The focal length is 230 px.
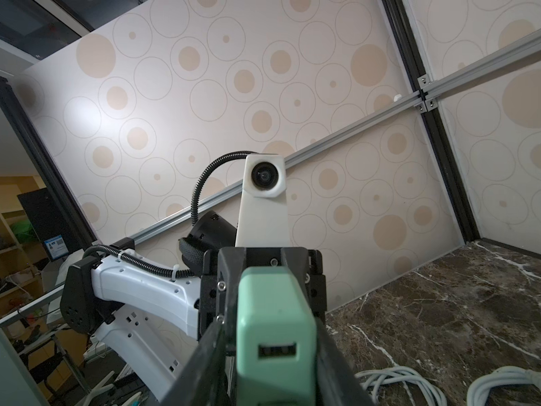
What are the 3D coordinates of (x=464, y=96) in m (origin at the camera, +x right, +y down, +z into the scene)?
(0.470, -0.242, 0.559)

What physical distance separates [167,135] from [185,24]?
0.281 meters

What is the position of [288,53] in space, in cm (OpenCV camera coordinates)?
(5.0, -38.8, 62.8)

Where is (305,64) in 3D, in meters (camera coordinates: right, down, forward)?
(0.097, -0.363, 0.634)

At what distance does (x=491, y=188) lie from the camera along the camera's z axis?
59.4cm

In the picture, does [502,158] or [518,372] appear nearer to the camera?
[518,372]

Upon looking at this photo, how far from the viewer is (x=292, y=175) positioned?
0.671m

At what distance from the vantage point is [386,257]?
28.28 inches

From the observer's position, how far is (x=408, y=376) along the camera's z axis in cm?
39.9

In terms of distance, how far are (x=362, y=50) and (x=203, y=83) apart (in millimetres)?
452

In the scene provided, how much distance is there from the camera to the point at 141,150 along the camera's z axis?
0.639 metres

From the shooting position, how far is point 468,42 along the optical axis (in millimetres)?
496

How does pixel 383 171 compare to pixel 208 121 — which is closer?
pixel 208 121

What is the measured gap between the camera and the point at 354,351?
0.514 meters

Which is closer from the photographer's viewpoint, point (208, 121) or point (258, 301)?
point (258, 301)

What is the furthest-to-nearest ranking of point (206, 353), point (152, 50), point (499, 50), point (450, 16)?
point (152, 50) → point (450, 16) → point (499, 50) → point (206, 353)

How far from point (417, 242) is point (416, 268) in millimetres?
80

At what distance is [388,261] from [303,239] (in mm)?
279

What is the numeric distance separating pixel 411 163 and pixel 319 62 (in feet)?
1.262

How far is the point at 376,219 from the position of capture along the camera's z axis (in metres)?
0.701

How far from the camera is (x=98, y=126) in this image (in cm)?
62.5

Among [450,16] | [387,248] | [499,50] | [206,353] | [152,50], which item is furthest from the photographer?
[387,248]

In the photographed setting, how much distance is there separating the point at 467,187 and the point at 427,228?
0.488 ft
